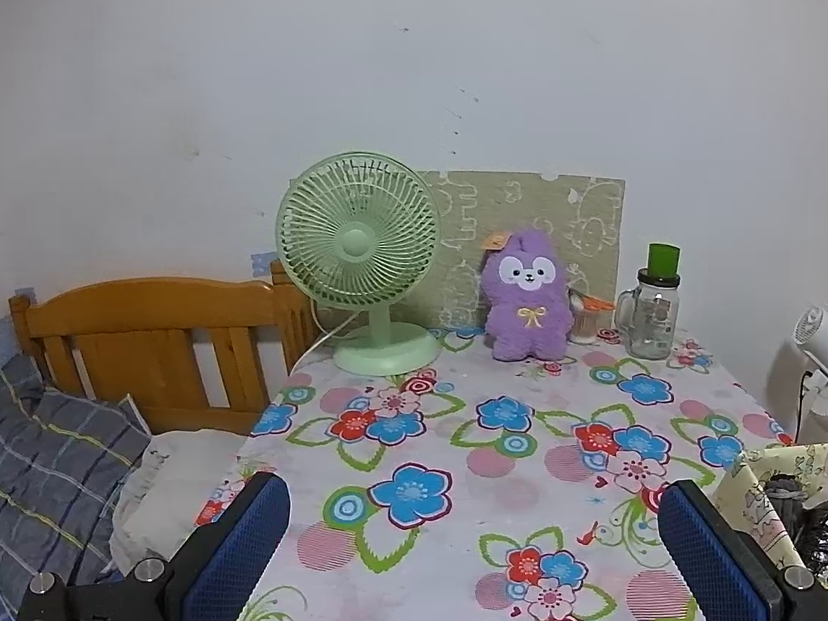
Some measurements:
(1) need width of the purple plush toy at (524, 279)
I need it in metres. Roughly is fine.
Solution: Roughly 0.13 metres.
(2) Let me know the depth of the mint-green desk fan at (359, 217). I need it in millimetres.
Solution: Roughly 518 millimetres.
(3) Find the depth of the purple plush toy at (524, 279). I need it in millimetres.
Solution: Roughly 694 millimetres.
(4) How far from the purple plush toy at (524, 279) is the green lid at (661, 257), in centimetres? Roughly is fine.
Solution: Roughly 22 centimetres.
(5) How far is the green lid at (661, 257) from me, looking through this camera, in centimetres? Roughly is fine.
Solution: Roughly 65 centimetres.
